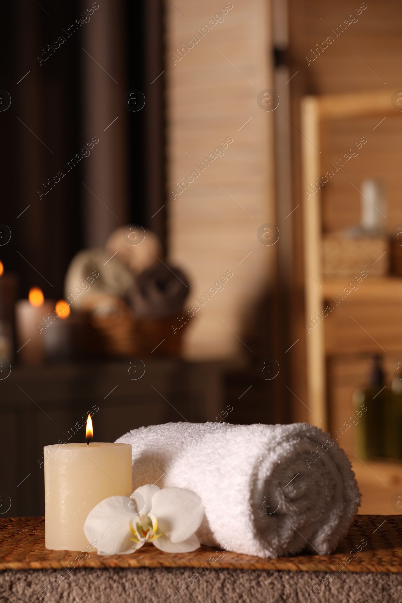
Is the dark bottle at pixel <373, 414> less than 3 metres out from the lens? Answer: Yes.
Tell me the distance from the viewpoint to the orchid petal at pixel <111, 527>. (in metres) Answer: 0.808 metres.
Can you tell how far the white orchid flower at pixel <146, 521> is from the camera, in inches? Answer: 32.5 inches.
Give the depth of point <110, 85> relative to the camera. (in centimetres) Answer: 237.2 centimetres.
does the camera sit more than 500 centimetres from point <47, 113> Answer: No.
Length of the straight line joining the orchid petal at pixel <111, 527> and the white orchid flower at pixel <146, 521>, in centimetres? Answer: 3.2 centimetres.
